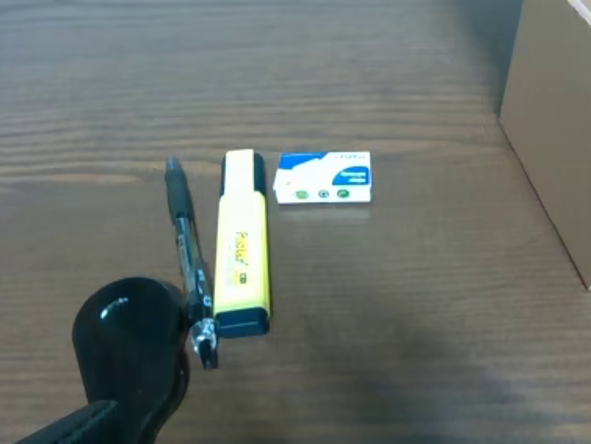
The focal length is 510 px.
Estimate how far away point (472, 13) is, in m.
0.414
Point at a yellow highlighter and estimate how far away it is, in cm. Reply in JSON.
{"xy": [240, 250], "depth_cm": 24.9}
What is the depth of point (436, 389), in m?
0.219
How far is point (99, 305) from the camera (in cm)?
22.8
